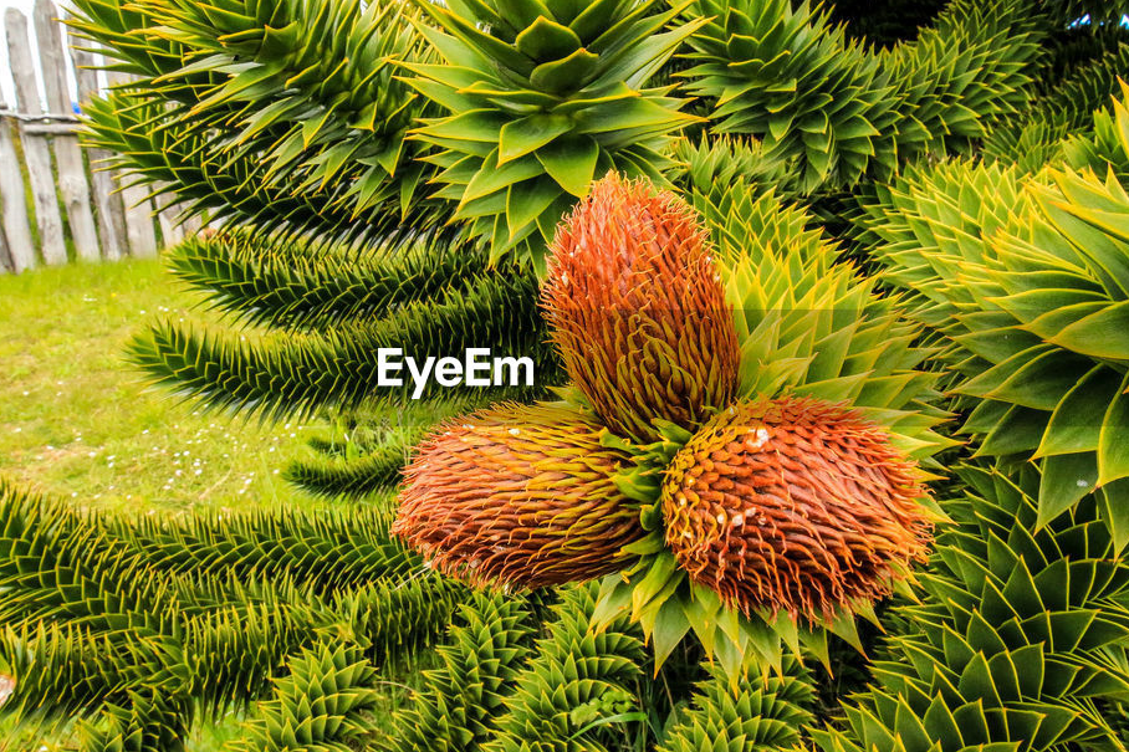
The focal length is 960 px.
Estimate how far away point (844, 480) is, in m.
0.374
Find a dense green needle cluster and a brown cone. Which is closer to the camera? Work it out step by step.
Dense green needle cluster: pixel (543, 51), depth ≈ 47.3 cm
Brown cone: pixel (639, 311), depth ≈ 40.1 cm
Comparison: 40.1 < 47.3
Closer: brown cone
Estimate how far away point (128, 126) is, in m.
0.655
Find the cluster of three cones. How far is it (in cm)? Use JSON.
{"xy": [638, 387], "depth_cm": 42.2}
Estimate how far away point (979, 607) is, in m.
0.499
